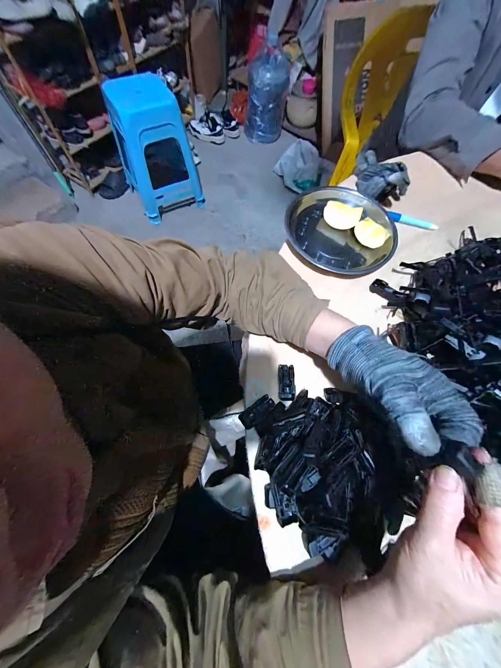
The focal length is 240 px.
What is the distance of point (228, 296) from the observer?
0.969 ft

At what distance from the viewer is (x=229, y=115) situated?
6.444 feet

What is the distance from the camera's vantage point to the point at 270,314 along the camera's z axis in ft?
0.934

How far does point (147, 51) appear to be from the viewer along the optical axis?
150.4cm

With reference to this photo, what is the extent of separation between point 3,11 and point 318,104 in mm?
1874

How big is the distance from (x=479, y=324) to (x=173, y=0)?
225.9cm

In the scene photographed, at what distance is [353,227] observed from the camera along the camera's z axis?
0.412 meters

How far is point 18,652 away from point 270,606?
0.597ft

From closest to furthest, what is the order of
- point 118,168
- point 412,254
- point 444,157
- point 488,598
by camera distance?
point 488,598 → point 412,254 → point 444,157 → point 118,168

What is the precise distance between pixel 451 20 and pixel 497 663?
99.6 centimetres

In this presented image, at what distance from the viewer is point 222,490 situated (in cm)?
49.9

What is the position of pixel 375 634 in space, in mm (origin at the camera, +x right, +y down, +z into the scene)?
(87, 209, 164)

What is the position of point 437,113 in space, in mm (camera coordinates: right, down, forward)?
(412, -486, 520)

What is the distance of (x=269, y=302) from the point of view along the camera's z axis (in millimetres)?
281

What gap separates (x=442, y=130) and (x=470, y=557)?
72.9 cm

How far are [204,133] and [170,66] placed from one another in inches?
15.48

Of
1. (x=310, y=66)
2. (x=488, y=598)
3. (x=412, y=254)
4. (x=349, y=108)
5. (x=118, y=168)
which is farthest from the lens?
(x=310, y=66)

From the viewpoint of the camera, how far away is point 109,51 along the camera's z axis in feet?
4.072

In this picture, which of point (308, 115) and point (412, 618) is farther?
point (308, 115)

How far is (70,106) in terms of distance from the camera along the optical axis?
131.4cm

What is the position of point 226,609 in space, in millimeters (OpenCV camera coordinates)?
(-23, 269, 230)

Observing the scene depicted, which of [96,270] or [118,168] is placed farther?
[118,168]

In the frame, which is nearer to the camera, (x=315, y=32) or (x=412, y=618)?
(x=412, y=618)
